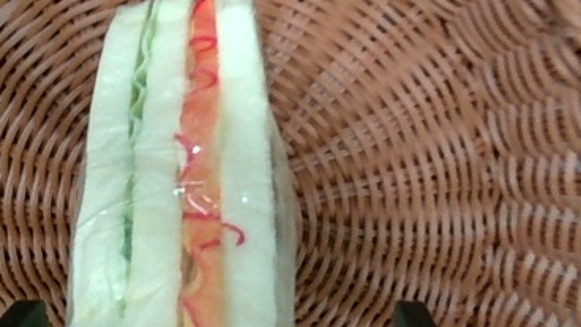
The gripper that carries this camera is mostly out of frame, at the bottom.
1. State whether the basket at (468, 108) appears left or right of the gripper. Tell me briefly.
The basket lies to the gripper's right.
2. Would the gripper still be short of the basket after advancing 4 centimetres in the direction it points?
Yes
